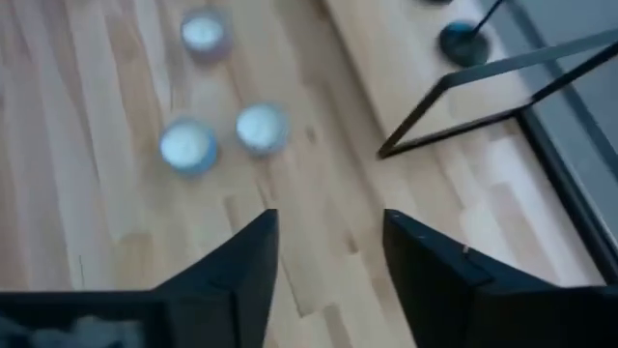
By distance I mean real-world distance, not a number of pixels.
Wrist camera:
Operator: Quick check: how far is point x=355, y=206 from point x=322, y=131? Write numbers in words.
Robot: ten centimetres
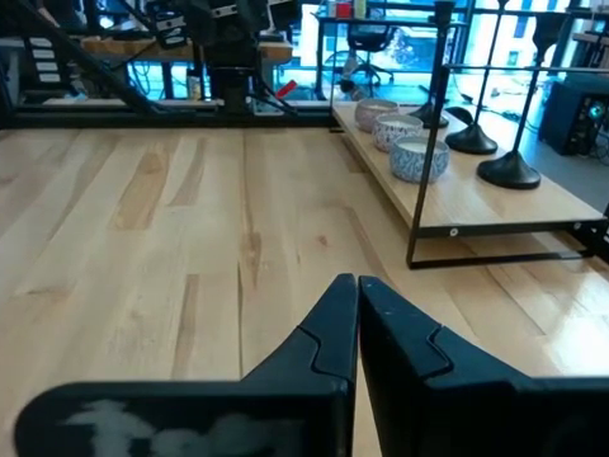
Operator: Quick check: how far is point x=386, y=43 from point x=146, y=177? Write numbers in words.
Robot: four hundred thirty-nine centimetres
